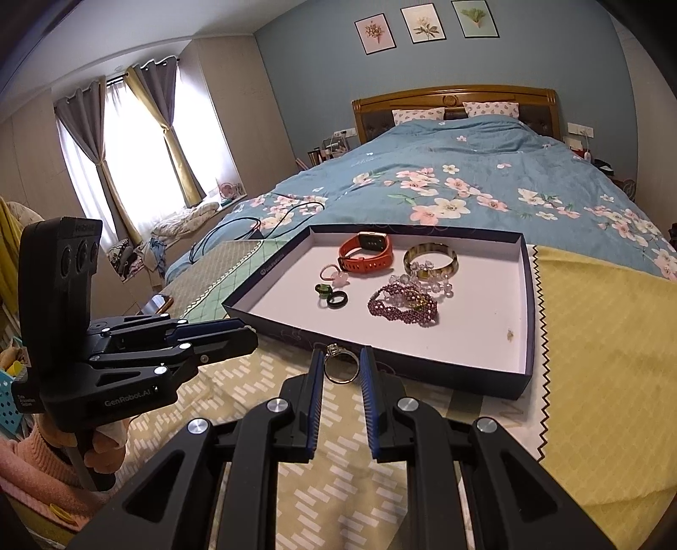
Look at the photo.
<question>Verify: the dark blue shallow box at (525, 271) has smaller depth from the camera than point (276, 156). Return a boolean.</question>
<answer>true</answer>
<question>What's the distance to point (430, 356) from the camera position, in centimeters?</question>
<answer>19.1 cm</answer>
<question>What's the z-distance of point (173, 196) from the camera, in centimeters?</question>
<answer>205.1 cm</answer>
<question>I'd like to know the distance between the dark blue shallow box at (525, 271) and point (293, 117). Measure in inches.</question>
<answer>118.4 in</answer>
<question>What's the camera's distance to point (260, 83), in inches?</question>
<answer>81.1 in</answer>
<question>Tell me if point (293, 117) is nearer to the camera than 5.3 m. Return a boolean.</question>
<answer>true</answer>
